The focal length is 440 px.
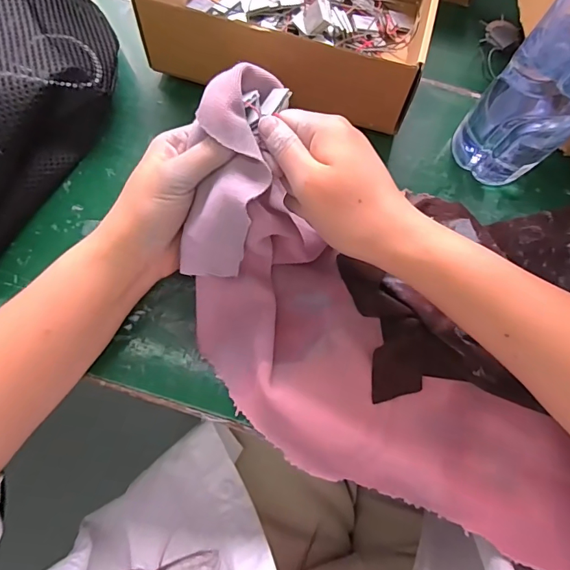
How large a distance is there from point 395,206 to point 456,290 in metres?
0.053

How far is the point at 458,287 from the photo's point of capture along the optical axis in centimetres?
22.0

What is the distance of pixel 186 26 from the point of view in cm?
29.5

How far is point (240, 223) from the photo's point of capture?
24.8 centimetres

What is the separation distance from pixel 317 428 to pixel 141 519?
7.48 inches

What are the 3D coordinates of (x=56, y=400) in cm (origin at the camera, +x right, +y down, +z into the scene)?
(-14.0, 6.8, 29.1)

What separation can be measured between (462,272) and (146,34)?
0.277 meters

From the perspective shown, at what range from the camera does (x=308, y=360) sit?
30.3cm

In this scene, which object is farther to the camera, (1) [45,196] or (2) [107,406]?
(2) [107,406]

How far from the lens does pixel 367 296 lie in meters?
0.310

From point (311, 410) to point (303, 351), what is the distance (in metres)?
0.038

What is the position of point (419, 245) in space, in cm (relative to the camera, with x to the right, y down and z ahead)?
(6.9, -2.1, 22.0)

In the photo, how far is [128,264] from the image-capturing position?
0.874 feet

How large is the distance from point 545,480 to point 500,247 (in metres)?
0.153

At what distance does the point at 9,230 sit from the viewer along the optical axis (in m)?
0.314

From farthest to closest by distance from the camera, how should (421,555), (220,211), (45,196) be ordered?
(421,555) > (45,196) > (220,211)

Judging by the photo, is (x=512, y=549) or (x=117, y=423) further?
(x=117, y=423)

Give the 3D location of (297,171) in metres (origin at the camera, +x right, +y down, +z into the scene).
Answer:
(0.007, -0.060, 0.225)

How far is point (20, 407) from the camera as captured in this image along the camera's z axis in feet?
0.880

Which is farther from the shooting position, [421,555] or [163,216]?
[421,555]

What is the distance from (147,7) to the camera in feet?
0.949

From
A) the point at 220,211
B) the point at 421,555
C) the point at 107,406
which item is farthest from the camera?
the point at 107,406

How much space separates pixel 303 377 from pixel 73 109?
0.255 metres
